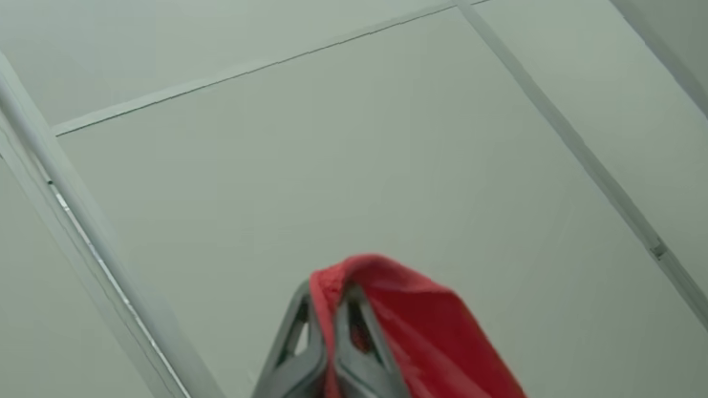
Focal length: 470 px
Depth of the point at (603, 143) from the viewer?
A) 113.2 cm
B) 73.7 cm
A)

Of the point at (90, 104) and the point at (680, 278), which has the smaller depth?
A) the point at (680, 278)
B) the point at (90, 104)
B)

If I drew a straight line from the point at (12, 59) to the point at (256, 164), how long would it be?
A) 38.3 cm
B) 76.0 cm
A)

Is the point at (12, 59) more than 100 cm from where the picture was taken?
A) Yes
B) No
B)

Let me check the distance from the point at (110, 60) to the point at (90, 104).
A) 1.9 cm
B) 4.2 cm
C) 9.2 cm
C)

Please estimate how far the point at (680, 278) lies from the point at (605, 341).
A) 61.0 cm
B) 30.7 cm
B)

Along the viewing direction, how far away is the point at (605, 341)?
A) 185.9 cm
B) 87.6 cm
B)

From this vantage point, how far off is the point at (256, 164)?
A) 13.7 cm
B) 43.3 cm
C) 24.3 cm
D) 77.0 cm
D)

